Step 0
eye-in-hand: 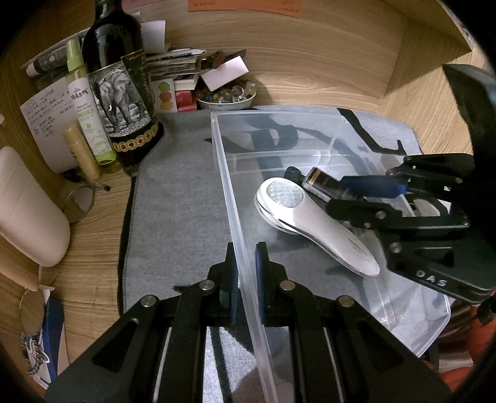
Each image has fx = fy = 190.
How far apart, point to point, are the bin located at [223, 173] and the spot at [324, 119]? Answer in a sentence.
The spot at [324, 119] lies at a distance from the bin located at [223, 173] of about 149 millimetres.
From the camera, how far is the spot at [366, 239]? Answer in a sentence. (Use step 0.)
The spot at [366, 239] has a depth from the camera of 191 millimetres.
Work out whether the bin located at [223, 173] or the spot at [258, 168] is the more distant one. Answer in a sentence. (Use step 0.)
Seen from the camera, of the bin located at [223, 173] and the spot at [258, 168] the further one is the spot at [258, 168].
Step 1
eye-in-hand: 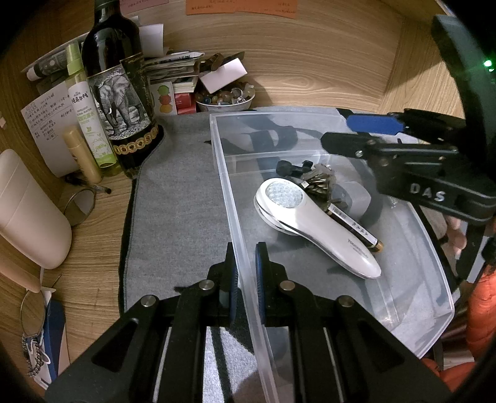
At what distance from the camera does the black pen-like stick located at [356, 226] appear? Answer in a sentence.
The picture puts the black pen-like stick located at [356, 226] at a depth of 162 millimetres.
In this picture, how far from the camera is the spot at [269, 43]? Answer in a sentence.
The camera sees the spot at [269, 43] at a depth of 279 millimetres.
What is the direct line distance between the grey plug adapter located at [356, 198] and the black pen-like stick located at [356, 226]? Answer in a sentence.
The black pen-like stick located at [356, 226] lies at a distance from the grey plug adapter located at [356, 198] of about 29 millimetres.
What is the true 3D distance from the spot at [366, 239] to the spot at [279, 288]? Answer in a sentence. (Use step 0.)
The distance separating the spot at [366, 239] and the spot at [279, 288] is roughly 170 millimetres.
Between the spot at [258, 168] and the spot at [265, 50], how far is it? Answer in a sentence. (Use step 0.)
The vector from the spot at [265, 50] to the spot at [258, 168] has a length of 265 millimetres.
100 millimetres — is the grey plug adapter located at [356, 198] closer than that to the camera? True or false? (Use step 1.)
False
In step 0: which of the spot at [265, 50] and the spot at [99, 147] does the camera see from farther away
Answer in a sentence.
Of the pair the spot at [265, 50] and the spot at [99, 147], the one farther out is the spot at [265, 50].
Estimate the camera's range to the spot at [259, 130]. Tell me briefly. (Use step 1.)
The spot at [259, 130] is at a depth of 202 millimetres.
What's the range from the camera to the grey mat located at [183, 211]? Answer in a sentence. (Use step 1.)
The grey mat located at [183, 211] lies at roughly 199 millimetres from the camera.
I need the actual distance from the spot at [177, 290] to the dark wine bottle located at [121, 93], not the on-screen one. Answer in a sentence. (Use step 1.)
The segment joining the spot at [177, 290] and the dark wine bottle located at [121, 93] has a length of 201 millimetres.
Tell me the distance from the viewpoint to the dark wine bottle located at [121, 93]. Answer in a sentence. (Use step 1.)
Along the camera's viewing axis, the dark wine bottle located at [121, 93] is 139 millimetres out.
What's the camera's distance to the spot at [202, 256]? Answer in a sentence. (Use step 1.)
The distance between the lens and the spot at [202, 256] is 170 millimetres.
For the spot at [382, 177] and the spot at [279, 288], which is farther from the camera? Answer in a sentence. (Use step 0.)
Between the spot at [382, 177] and the spot at [279, 288], the more distant from the lens is the spot at [382, 177].
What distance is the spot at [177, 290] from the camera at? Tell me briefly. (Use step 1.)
The spot at [177, 290] sits 147 millimetres from the camera.
